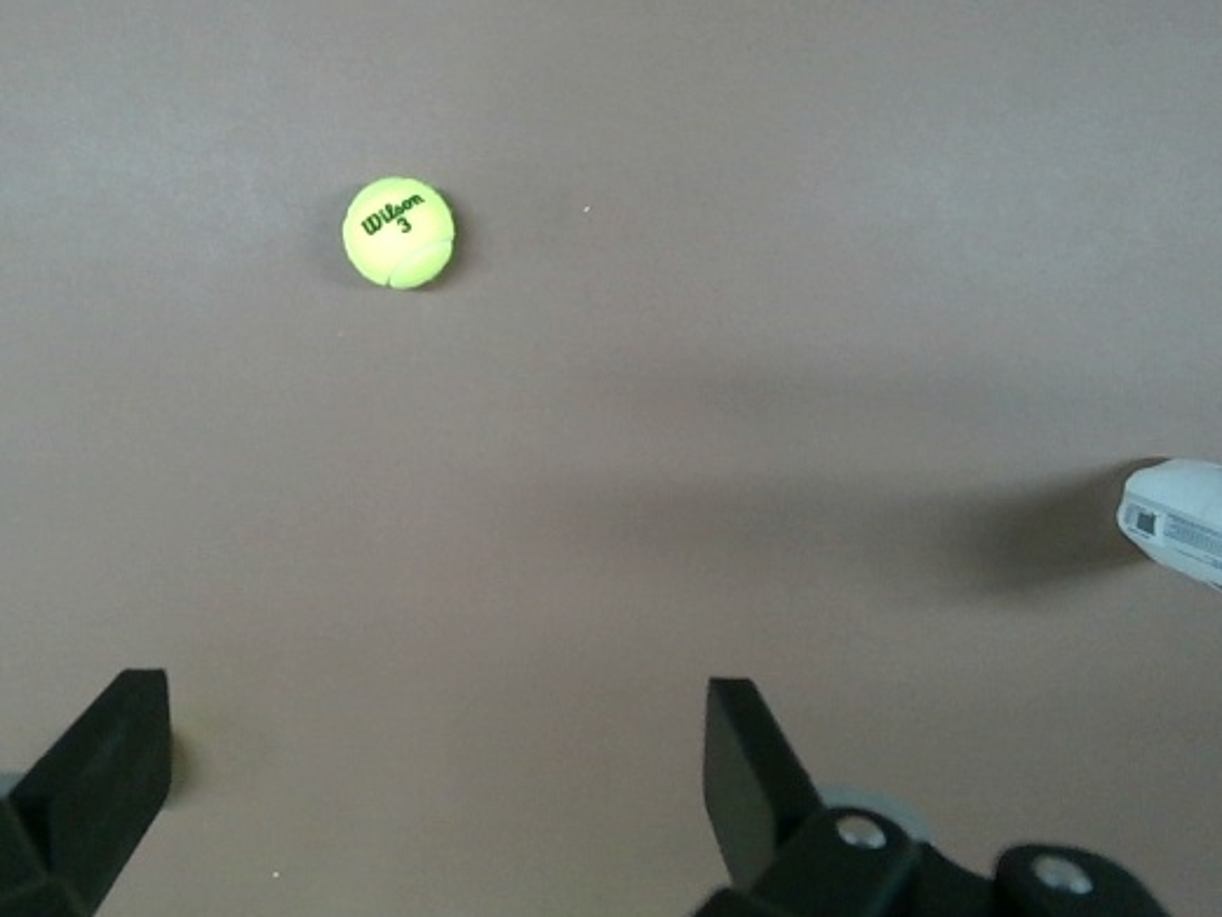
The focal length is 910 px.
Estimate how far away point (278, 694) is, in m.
0.655
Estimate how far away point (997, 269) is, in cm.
61.2
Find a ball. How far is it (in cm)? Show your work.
Position in the image: (398, 226)
Endpoints: (344, 232), (454, 232)
Apparent size = 454 − 344 = 110 px
True size ≈ 6.7 cm
Distance from the camera = focal length × true size / apparent size = 910 × 6.7 / 110 = 55.4 cm
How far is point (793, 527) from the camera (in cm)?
63.5
